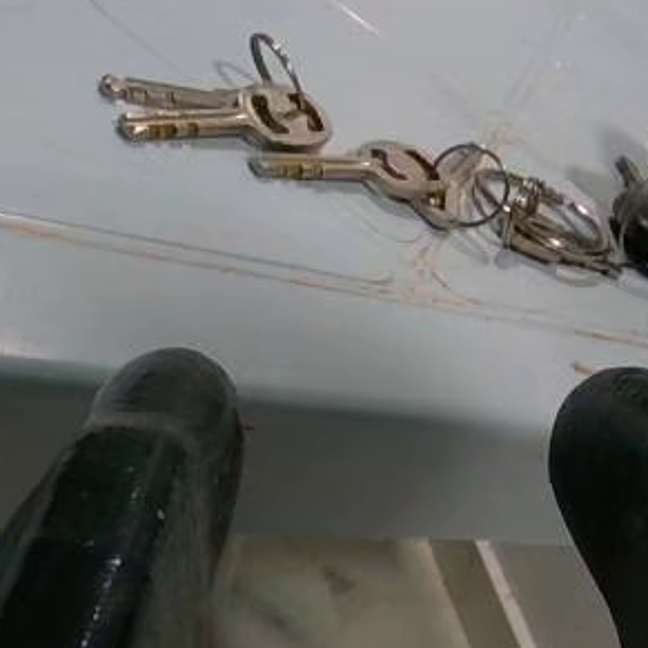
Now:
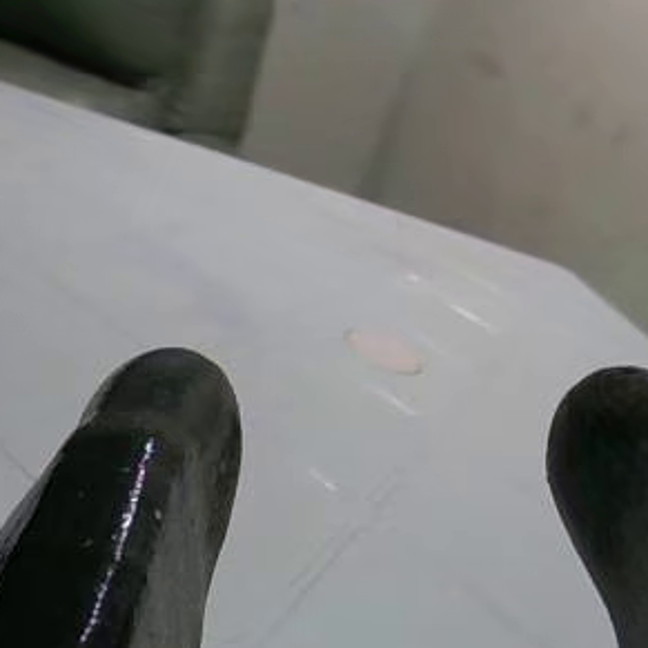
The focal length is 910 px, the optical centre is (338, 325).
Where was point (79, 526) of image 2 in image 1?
on the gripper
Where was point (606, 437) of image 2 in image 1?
on the gripper
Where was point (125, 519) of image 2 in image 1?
on the gripper
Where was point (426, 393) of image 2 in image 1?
out of view
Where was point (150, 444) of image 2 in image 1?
on the gripper
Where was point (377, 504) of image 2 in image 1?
out of view
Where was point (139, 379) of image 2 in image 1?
on the gripper
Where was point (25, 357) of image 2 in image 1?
out of view
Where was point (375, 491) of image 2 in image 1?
out of view
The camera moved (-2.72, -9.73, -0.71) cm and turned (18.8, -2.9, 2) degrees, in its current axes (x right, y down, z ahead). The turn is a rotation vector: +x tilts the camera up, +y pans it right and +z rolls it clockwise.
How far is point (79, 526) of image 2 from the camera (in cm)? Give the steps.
In image 1: it moves with the camera, so can't triangulate
Estimated depth: about 6.5 cm
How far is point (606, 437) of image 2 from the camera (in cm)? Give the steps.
In image 1: it moves with the camera, so can't triangulate
Estimated depth: about 9.3 cm
